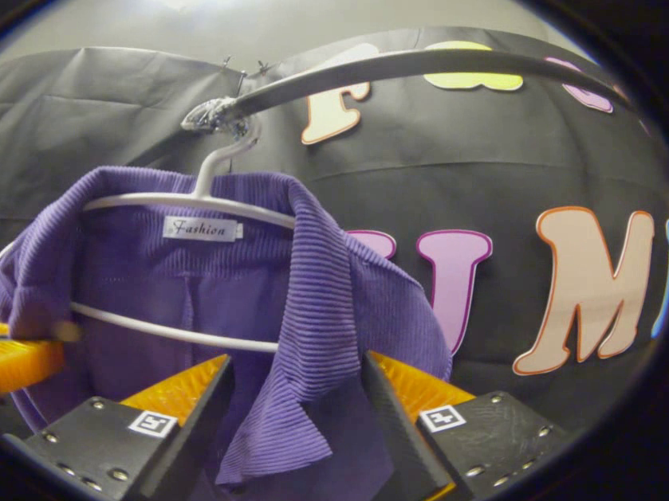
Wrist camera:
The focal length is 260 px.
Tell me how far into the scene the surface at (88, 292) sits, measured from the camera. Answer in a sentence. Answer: The camera is 10.3cm from the surface at (88, 292).
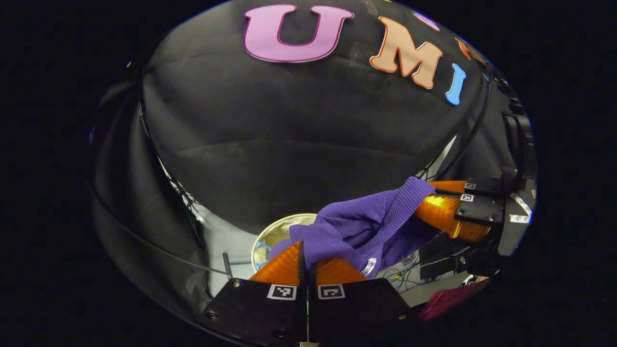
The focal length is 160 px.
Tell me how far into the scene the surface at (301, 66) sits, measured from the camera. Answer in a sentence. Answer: The camera is 30.8cm from the surface at (301, 66).
